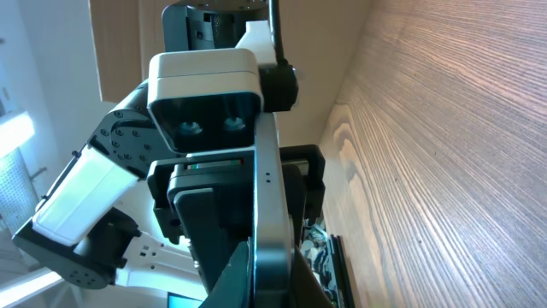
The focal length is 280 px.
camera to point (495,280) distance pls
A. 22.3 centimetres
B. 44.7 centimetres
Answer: A
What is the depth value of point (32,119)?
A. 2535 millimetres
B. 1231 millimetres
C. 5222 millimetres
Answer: A
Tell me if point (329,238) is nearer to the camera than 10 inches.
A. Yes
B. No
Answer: B
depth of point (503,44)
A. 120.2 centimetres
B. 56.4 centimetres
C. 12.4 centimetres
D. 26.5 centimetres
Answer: D
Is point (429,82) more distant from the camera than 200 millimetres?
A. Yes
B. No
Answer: A
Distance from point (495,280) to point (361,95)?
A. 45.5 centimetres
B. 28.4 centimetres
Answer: A
